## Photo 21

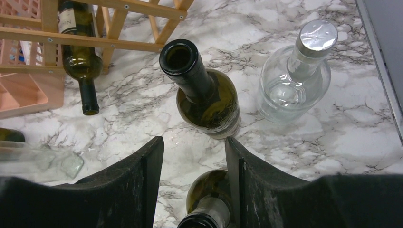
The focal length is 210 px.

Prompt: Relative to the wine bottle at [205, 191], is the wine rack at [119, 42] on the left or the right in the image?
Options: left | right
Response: left

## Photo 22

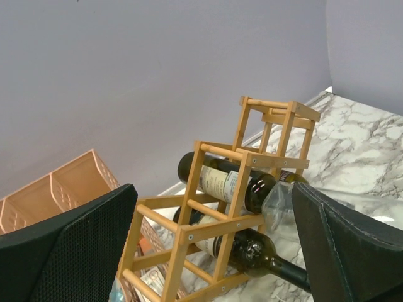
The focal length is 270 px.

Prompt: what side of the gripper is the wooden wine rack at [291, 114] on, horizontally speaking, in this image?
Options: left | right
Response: right

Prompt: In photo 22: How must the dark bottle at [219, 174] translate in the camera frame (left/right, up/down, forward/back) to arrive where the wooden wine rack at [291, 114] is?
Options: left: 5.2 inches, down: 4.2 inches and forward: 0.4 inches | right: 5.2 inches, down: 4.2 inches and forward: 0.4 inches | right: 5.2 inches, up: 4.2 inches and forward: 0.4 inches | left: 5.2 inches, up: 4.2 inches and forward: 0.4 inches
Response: right: 5.2 inches, up: 4.2 inches and forward: 0.4 inches

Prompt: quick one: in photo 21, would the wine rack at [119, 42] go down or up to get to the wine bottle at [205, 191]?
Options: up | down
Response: down

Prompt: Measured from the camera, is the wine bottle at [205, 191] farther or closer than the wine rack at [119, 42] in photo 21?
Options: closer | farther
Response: closer

